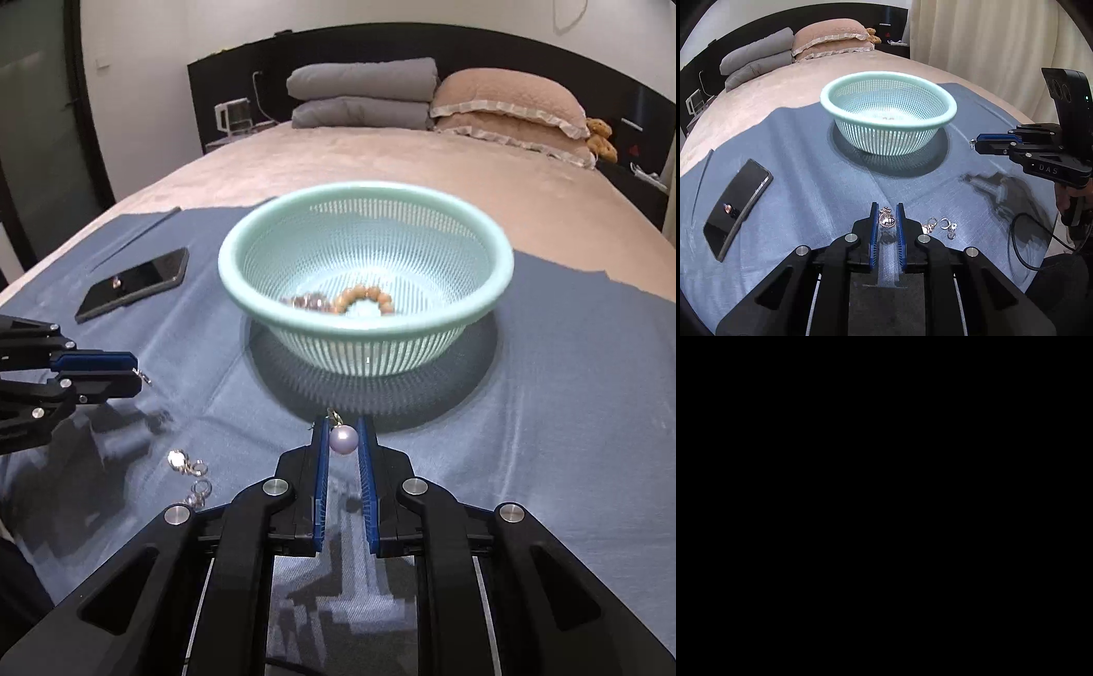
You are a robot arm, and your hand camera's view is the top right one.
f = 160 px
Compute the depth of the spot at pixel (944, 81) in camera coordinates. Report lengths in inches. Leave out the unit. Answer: 21.4
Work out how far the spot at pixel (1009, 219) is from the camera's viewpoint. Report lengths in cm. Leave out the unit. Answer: 16.3
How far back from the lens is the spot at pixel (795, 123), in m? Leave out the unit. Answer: 0.248
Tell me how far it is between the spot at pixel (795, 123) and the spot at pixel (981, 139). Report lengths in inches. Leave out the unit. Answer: 11.7
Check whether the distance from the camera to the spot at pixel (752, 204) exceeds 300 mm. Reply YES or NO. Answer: NO.
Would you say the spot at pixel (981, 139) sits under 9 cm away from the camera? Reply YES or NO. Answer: NO.
